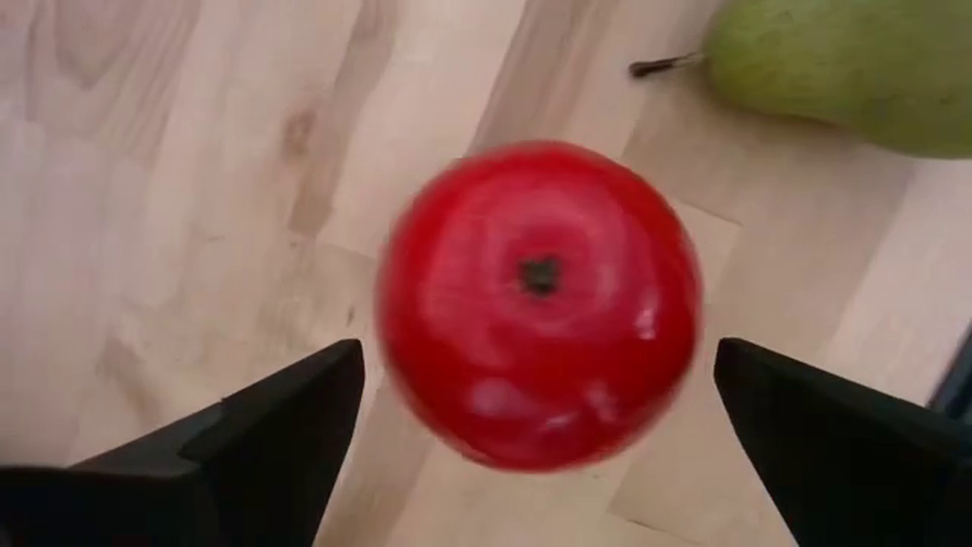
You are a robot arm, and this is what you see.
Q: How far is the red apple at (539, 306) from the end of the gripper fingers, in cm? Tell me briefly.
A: Measured from the fingertips, the red apple at (539, 306) is 2.6 cm away.
